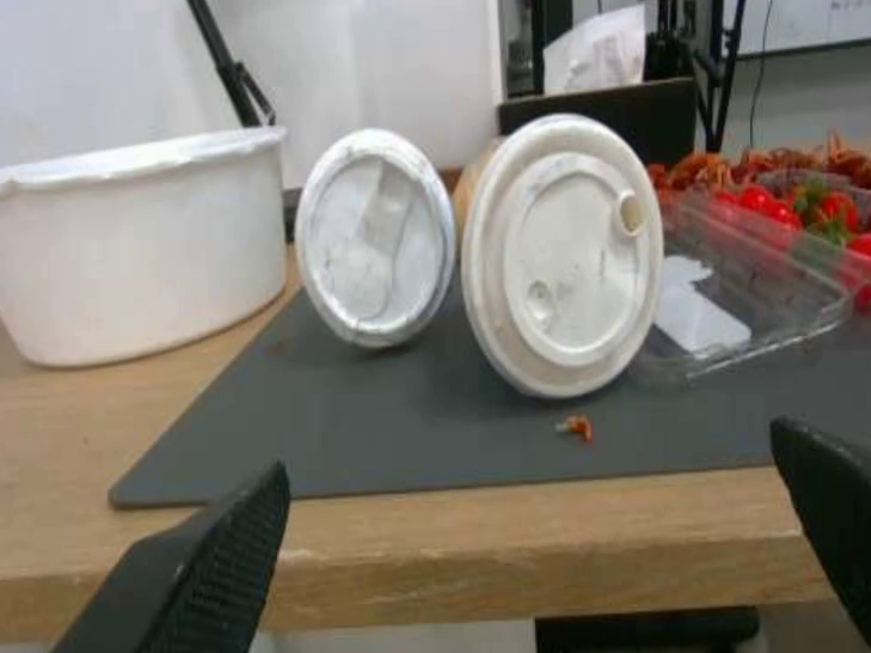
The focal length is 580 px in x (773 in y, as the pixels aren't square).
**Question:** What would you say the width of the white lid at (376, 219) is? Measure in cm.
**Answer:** It's about 8.3 centimetres across.

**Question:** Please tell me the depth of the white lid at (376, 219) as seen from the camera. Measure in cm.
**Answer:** Estimated at 30.3 centimetres.

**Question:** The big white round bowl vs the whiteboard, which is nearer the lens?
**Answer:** The big white round bowl sits closer.

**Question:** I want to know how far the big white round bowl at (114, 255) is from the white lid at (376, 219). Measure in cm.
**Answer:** Approximately 17.0 centimetres.

